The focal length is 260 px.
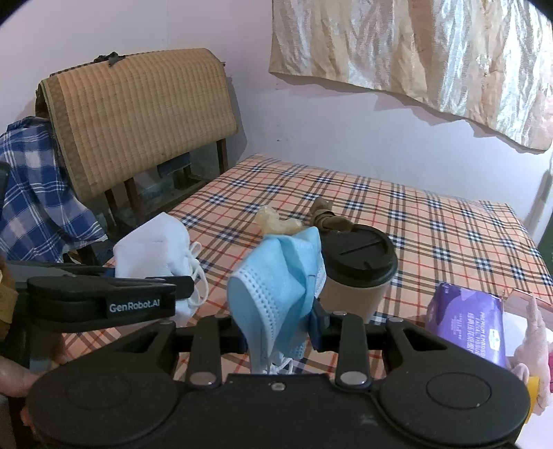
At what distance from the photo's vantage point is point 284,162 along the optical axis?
78.4 centimetres

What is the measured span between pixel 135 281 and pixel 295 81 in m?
1.15

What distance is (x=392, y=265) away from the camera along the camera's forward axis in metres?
0.24

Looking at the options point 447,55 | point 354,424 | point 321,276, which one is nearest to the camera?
point 354,424

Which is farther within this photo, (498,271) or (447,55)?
(447,55)

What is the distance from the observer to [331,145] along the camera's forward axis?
1.10m

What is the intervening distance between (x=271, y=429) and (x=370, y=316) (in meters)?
0.27

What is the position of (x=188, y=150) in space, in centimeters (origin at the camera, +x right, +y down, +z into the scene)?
(-35.8, -36.3, 92.7)

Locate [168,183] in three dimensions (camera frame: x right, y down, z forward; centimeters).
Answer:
(-74.2, -39.1, 158.5)

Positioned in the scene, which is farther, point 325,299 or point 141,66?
point 141,66

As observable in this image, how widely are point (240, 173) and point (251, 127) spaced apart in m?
0.65

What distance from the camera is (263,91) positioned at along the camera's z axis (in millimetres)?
1078

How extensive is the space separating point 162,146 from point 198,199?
421mm

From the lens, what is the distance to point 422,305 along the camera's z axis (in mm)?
329

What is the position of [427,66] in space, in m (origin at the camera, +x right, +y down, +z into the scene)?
(0.569, -0.674, 0.692)

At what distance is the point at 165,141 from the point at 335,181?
24.82 inches

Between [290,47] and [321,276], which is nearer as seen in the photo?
[321,276]

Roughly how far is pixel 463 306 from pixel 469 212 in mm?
437

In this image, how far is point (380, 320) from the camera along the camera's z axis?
0.32 m

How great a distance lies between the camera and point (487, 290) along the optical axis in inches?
13.27

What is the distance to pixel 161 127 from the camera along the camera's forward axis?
2.626 feet

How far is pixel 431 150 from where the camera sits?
2.934ft

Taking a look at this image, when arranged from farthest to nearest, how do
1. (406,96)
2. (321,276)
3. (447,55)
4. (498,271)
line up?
(406,96), (447,55), (498,271), (321,276)
